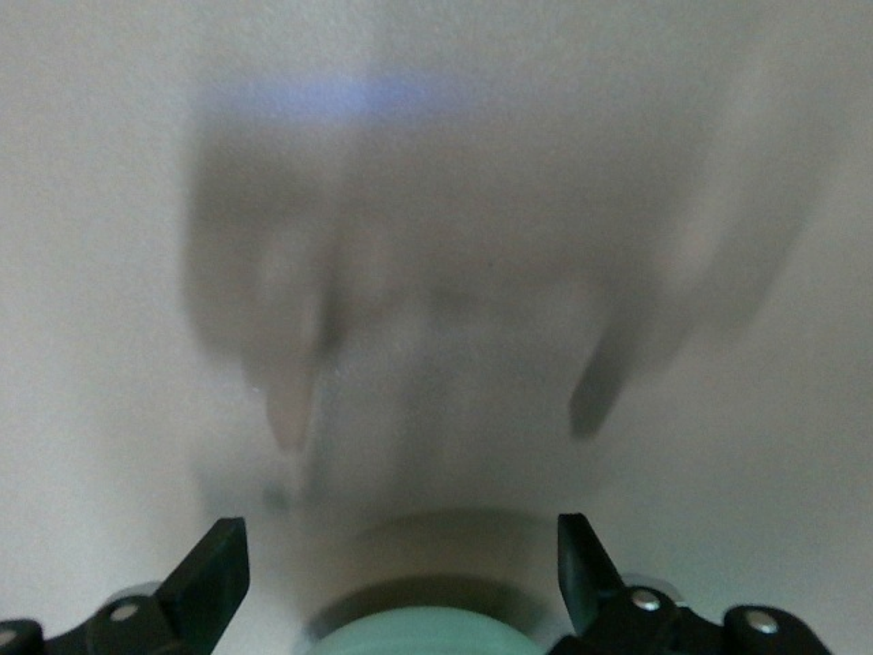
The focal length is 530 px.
Sighting down the gripper, is the green bowl @ (424, 635) within 2 cm of that line?
no

Along the approach direction, how far is the green bowl @ (424, 635) past the fingertips? I need it in centimetres.
1.2 cm more.

